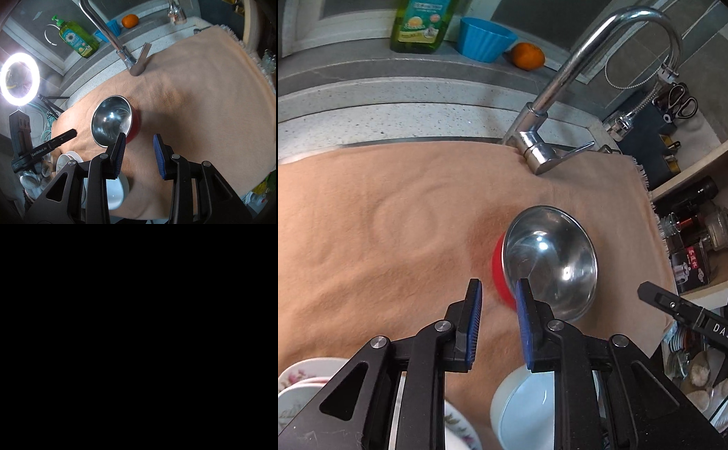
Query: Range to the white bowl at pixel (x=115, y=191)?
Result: 18.2 centimeters
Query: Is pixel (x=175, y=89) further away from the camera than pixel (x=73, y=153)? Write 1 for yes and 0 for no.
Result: 0
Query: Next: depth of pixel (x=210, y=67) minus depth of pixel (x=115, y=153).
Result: 11.7 centimeters
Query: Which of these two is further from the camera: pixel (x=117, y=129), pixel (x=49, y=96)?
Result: pixel (x=49, y=96)
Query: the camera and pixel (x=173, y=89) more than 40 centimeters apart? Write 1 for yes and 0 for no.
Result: 0
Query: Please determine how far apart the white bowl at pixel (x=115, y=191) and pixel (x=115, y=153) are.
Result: 17.8 centimeters
